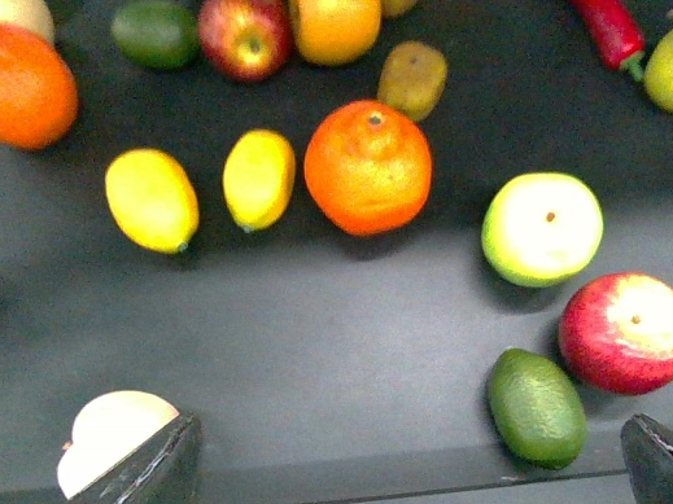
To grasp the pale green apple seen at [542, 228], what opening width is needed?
About 8.6 centimeters
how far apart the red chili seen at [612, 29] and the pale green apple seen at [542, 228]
About 25.2 centimeters
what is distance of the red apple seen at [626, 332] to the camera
About 33.6 centimeters
